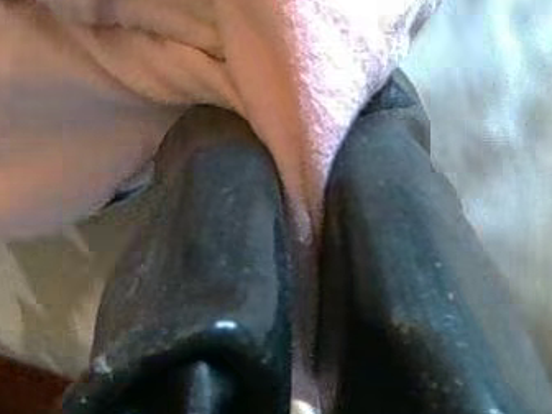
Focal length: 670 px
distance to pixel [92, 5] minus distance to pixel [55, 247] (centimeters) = -8.9
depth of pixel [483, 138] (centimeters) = 13.7
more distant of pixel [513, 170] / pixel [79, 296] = pixel [79, 296]
